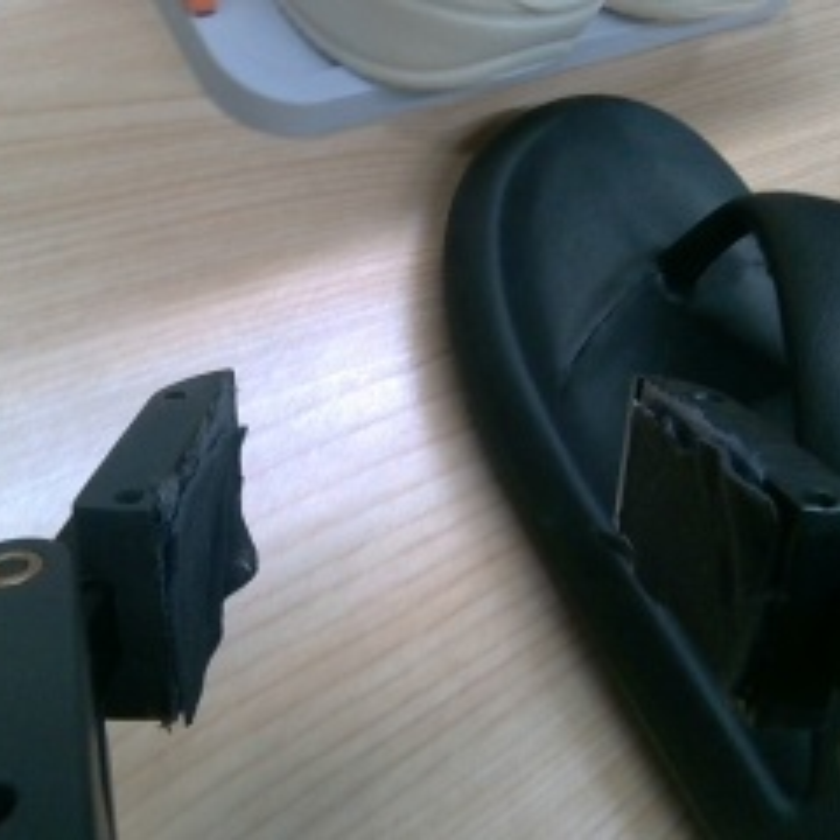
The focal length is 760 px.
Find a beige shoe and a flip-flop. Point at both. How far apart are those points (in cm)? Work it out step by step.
Beige shoe: at (425, 43), depth ≈ 17.7 cm
Flip-flop: at (631, 271), depth ≈ 19.4 cm
Offset in the image plane ≈ 7.4 cm
Depth offset = 19.4 - 17.7 = 1.7 cm
Total distance = √(offset in the image plane² + depth offset²) = √(7.4² + 1.7²) = 7.6 cm
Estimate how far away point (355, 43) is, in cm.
18.4
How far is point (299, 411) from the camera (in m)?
0.17
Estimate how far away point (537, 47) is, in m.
0.18
